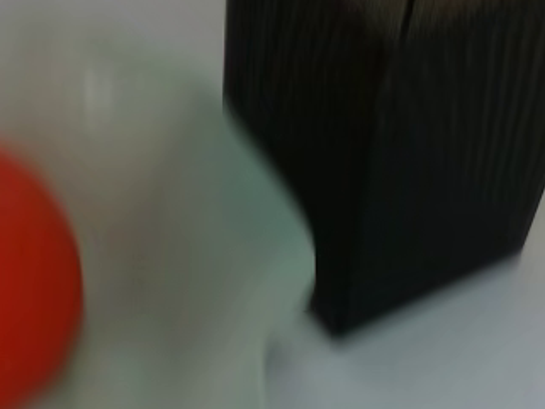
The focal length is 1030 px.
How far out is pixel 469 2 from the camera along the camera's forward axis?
0.242 m

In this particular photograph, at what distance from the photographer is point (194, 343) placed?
0.933 feet

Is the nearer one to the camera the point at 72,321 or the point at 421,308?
the point at 72,321

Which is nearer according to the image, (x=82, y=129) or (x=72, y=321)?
(x=72, y=321)

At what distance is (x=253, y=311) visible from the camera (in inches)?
10.09

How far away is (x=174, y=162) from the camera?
304mm

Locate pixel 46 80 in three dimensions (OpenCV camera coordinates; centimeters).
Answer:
(-7.0, -3.9, 31.9)

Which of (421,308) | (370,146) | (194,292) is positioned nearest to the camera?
(370,146)

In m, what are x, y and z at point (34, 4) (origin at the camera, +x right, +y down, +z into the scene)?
(-0.095, -0.080, 0.414)

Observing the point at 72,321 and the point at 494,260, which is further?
the point at 494,260

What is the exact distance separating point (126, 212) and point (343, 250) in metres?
0.072

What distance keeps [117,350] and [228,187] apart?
6.0cm

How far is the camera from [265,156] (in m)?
0.303

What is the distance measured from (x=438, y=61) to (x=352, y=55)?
0.020 metres

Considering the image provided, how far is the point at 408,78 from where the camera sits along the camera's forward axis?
9.57 inches

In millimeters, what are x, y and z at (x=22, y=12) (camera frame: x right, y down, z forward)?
(-78, -60, 321)

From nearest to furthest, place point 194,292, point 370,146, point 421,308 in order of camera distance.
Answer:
point 370,146, point 194,292, point 421,308

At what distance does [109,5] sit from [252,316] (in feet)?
0.668

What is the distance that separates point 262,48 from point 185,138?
0.038m

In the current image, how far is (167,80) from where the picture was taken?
12.18 inches

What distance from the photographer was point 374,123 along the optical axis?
250 millimetres

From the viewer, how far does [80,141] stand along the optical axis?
0.321m

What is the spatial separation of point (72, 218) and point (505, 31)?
14.8cm
